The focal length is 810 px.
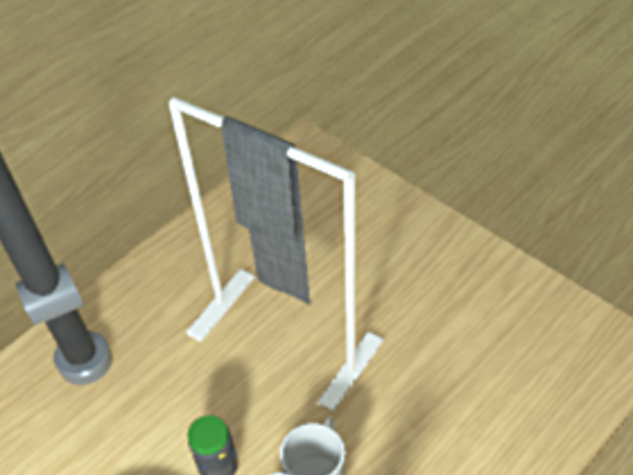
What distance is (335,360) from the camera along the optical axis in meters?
1.339

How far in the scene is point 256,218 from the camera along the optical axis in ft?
3.731

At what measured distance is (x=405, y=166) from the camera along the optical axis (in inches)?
100.32

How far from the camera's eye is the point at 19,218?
1082mm

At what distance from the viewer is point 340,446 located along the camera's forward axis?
113.1 centimetres

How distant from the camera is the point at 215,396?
1301mm

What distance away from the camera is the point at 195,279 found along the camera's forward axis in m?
1.465
